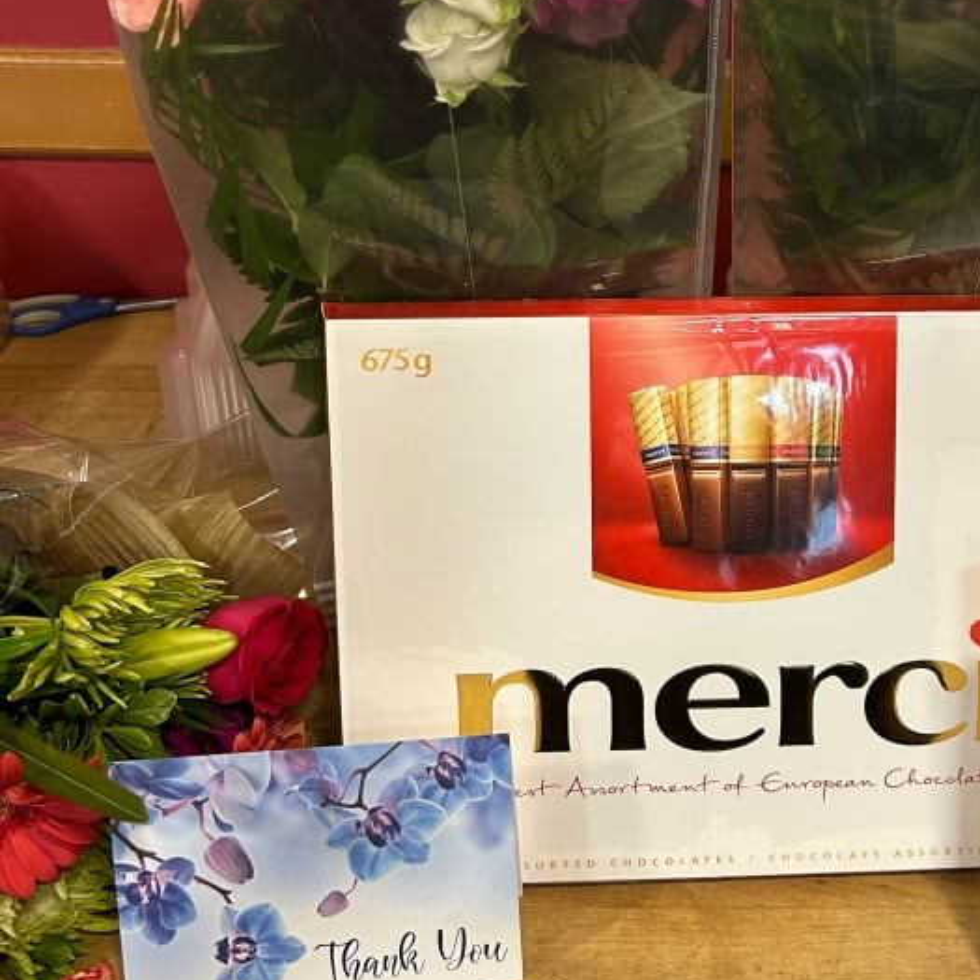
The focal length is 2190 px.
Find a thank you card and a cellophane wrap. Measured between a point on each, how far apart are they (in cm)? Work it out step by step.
Thank you card: at (318, 878), depth ≈ 93.0 cm
Cellophane wrap: at (411, 15), depth ≈ 92.6 cm
Gap across the image ≈ 36.9 cm
Depth gap = 93.0 − 92.6 = 0.4 cm
Total distance = √(gap across the image² + depth gap²) = √(36.9² + 0.4²) = 36.9 cm
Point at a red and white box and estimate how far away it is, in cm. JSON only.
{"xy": [725, 562], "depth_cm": 98.3}
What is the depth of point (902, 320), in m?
0.98
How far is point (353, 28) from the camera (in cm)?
93.4
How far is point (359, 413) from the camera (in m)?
0.97
